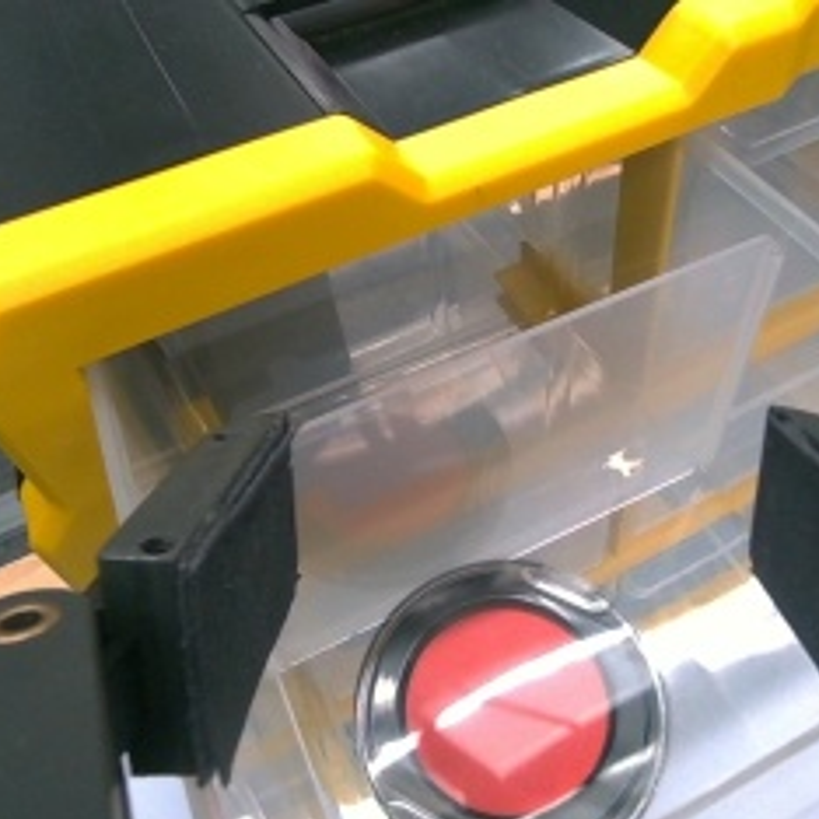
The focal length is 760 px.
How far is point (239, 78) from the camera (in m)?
0.134
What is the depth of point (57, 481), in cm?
12.5
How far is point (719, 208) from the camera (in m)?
0.149
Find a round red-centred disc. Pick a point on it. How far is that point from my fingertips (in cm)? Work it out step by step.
Where the fingertips would meet: pixel (514, 470), depth ≈ 11.4 cm
Round red-centred disc: pixel (505, 687), depth ≈ 15.4 cm
Ahead = object depth - fingertip depth = 15.4 - 11.4 = 4.0 cm
Right of the fingertips ≈ 0.2 cm
Down from the fingertips ≈ 4.7 cm
Total distance = √(ahead² + right² + down²) = √(4.0² + 0.2² + 4.7²) = 6.2 cm
